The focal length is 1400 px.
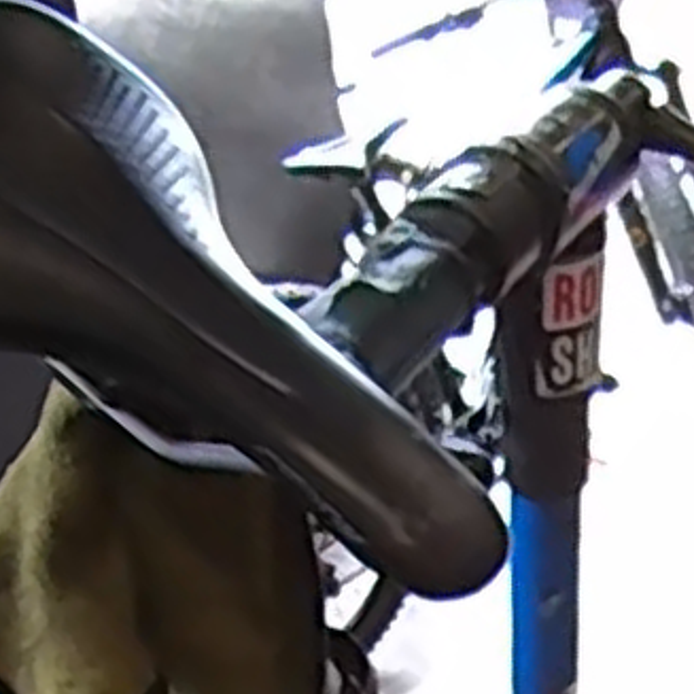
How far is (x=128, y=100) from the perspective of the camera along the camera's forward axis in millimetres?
491

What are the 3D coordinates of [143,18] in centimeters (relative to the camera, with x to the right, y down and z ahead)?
(-34.3, -55.0, 237.9)

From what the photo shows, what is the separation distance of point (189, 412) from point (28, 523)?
0.224 feet

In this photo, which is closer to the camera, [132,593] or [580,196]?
[132,593]

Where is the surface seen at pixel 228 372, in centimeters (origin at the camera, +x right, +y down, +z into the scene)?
(-3.6, 0.8, 42.3)

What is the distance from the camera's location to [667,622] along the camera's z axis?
223.0 centimetres

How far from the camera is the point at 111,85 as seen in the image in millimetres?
497

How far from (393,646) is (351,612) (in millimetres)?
226

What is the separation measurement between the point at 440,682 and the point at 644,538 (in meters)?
0.45

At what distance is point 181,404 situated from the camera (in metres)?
0.43

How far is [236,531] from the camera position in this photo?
446 millimetres

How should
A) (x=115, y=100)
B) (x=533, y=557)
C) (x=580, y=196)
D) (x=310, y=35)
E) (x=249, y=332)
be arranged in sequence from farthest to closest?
1. (x=310, y=35)
2. (x=533, y=557)
3. (x=580, y=196)
4. (x=115, y=100)
5. (x=249, y=332)

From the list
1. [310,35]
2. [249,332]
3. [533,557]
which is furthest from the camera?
[310,35]

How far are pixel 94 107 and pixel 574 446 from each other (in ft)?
1.22

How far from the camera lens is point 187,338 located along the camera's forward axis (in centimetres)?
42.3

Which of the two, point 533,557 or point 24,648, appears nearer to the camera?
point 24,648

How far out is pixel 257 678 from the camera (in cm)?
45.5

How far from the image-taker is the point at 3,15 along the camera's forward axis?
491 millimetres

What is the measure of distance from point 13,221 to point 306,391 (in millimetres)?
101

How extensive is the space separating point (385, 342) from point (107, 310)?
13.9cm

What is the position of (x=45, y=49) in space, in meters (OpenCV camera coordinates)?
(-0.109, -0.107, 0.509)

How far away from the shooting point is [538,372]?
692 mm
